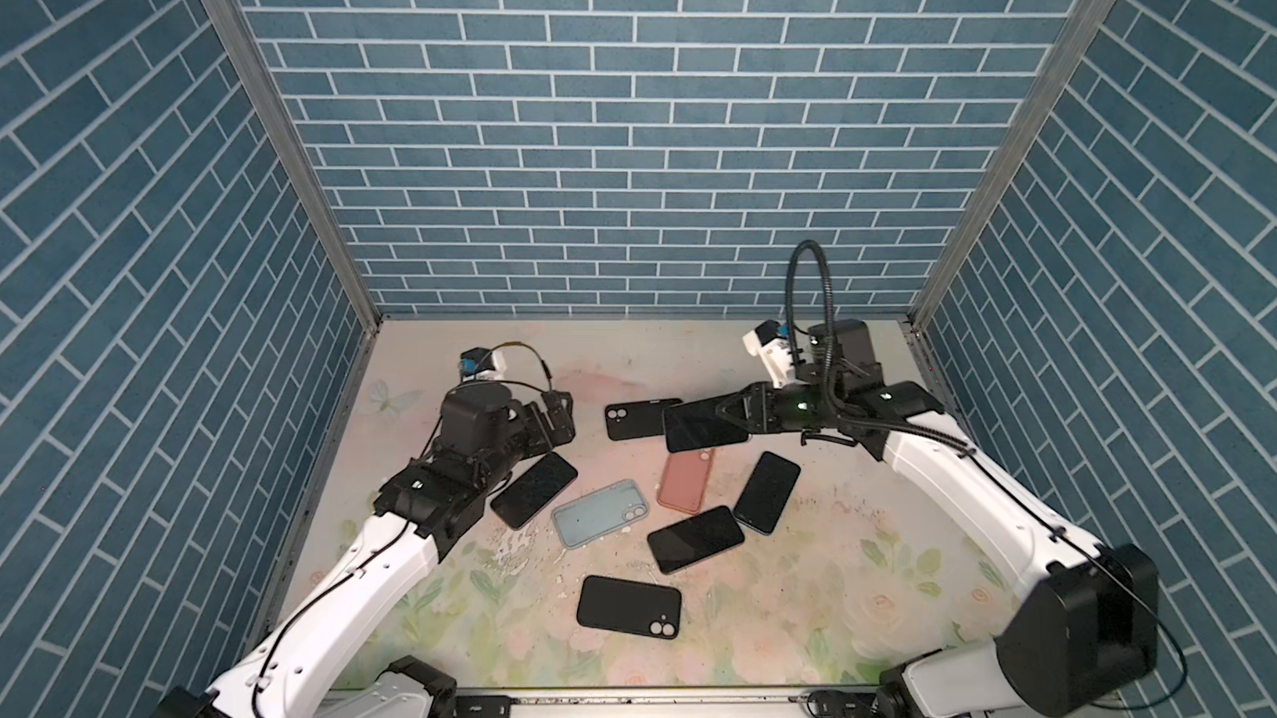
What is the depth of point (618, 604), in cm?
85.5
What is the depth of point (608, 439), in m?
1.044
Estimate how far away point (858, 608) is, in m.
0.860
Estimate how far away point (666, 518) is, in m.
0.945
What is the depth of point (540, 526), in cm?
93.6
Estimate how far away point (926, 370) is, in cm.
118.5
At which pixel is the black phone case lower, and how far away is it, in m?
(608, 604), 0.856 m
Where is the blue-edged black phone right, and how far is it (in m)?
(762, 509), 0.940 m
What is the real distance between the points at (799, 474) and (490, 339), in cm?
66.9
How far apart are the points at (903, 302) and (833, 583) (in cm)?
66.7
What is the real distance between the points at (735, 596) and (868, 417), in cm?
40.9
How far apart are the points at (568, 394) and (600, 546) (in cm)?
29.8
